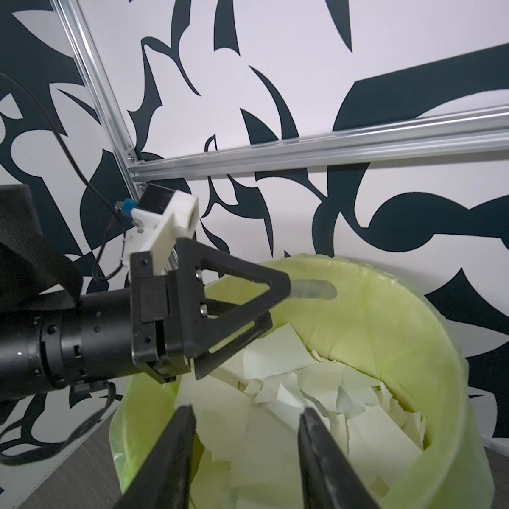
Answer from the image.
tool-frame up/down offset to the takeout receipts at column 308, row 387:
down 19 cm
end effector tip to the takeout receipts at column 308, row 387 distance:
26 cm
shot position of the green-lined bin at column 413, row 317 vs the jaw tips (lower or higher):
higher
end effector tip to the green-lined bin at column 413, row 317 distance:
22 cm
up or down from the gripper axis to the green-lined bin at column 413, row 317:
down
